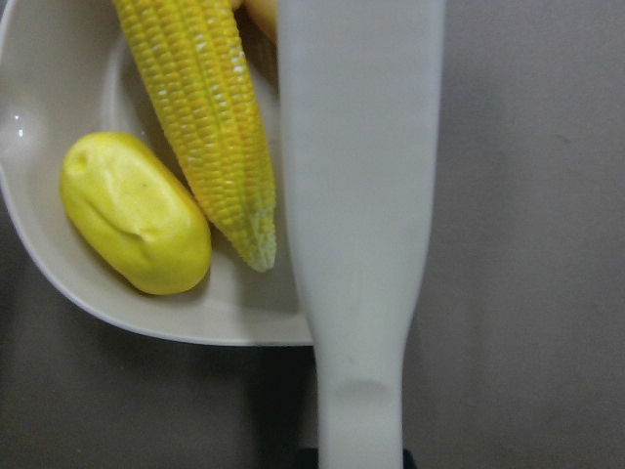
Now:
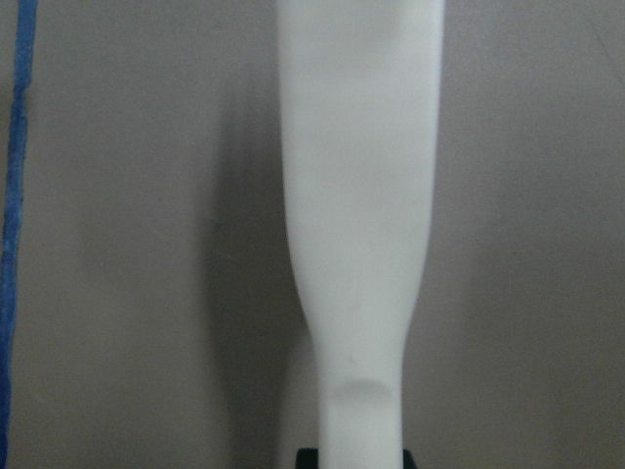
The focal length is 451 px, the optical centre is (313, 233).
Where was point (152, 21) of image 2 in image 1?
out of view
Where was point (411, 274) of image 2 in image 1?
moved
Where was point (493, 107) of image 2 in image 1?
out of view
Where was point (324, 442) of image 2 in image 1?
moved
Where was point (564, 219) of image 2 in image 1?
out of view
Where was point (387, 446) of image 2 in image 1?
moved
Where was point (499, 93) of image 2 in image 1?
out of view
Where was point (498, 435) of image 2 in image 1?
out of view
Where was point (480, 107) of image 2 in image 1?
out of view
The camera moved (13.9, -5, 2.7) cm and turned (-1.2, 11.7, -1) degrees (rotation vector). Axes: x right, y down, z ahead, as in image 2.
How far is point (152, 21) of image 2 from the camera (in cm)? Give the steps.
Same point in image 1: out of view, so can't triangulate
Depth by eye ≈ 23.9 cm
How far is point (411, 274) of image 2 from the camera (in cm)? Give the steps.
Same point in image 1: it moved, so can't triangulate
Depth by eye ≈ 14.0 cm
